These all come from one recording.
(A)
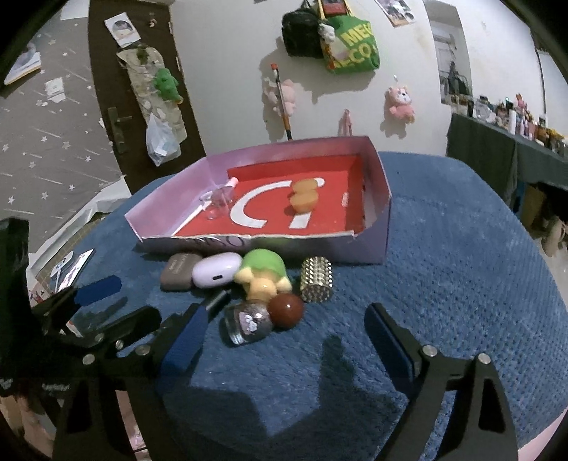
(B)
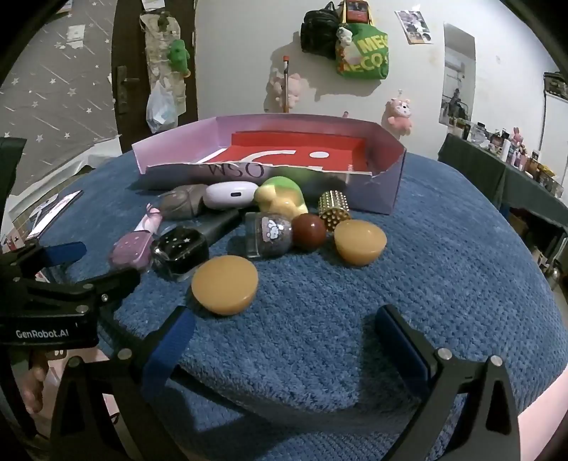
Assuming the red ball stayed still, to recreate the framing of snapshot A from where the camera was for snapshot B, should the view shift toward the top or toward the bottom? Toward the top.
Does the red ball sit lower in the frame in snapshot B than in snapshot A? No.
